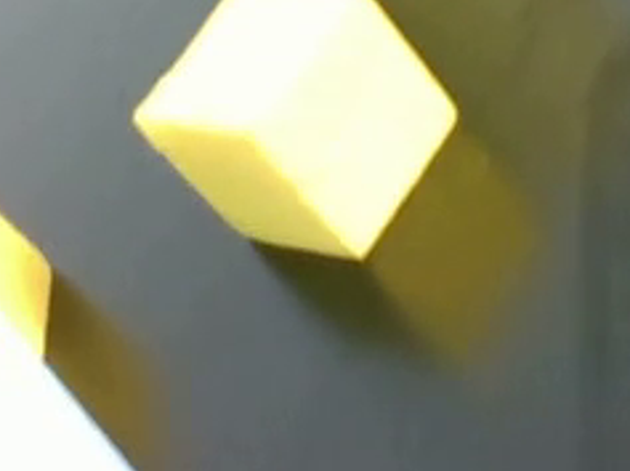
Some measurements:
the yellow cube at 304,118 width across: 4.2cm.
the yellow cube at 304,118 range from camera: 23.6cm.
